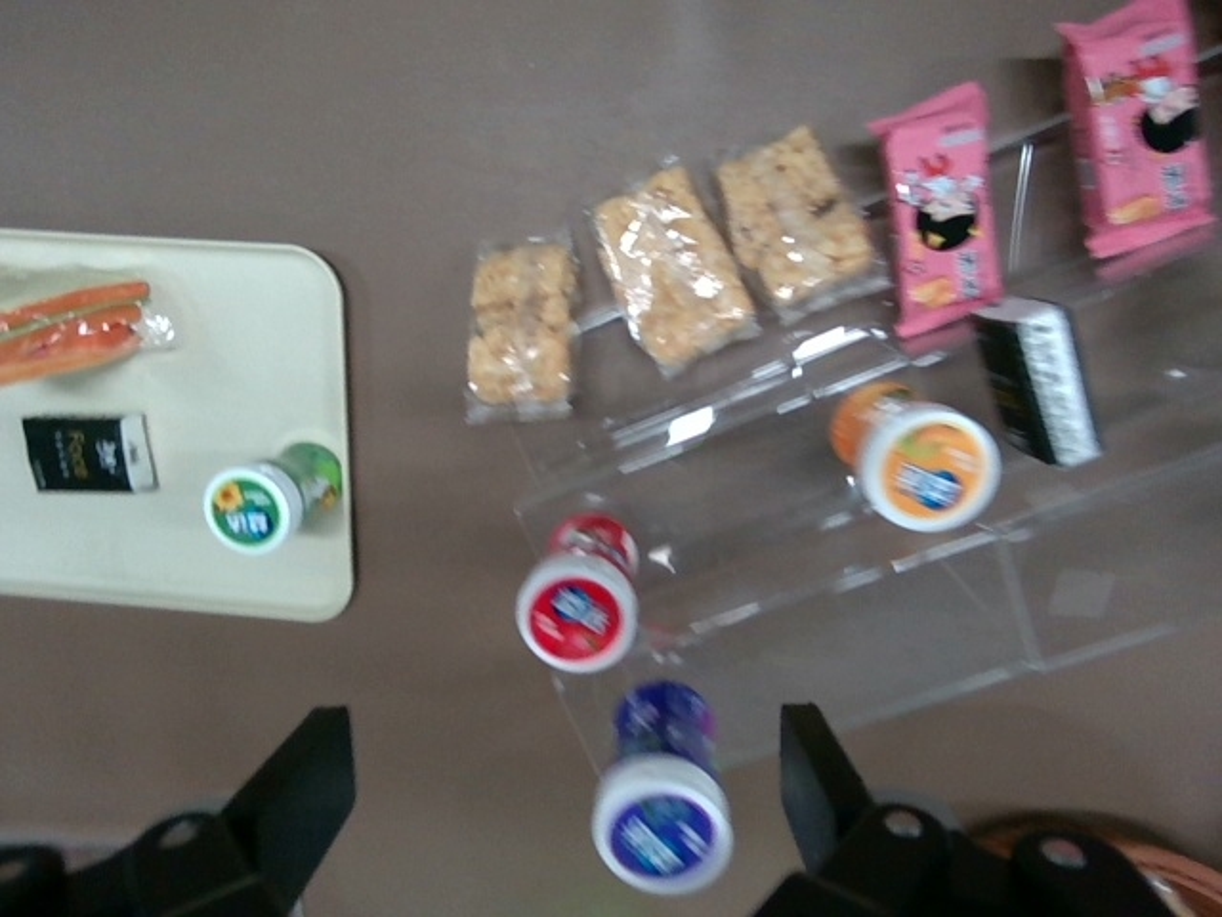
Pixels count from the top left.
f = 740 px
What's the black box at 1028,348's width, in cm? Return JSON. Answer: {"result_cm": 4.5}
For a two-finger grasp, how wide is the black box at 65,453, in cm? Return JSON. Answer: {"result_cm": 5.1}
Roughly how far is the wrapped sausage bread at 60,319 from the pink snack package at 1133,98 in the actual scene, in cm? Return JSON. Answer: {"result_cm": 61.4}
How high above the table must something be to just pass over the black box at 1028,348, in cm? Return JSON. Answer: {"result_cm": 14.5}
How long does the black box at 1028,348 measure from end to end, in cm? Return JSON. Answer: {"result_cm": 8.1}
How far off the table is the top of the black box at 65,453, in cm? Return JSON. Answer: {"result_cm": 3.0}
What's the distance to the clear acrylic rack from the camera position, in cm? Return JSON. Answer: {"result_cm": 51.1}
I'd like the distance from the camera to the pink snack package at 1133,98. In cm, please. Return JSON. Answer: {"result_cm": 36.5}
